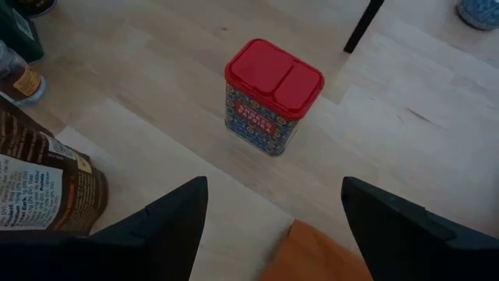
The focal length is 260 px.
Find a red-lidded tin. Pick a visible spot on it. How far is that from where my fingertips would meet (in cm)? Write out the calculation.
Where the fingertips would meet: at (276, 184), depth ≈ 10.9 cm
Red-lidded tin: at (274, 83), depth ≈ 18.1 cm
Forward = object depth - fingertip depth = 18.1 - 10.9 = 7.2 cm
Right of the fingertips ≈ 0.6 cm
Down from the fingertips ≈ -6.0 cm
Total distance = √(forward² + right² + down²) = √(7.2² + 0.6² + (-6.0)²) = 9.4 cm
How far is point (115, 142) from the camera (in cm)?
23.6
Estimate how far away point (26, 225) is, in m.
0.142
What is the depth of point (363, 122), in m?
0.272
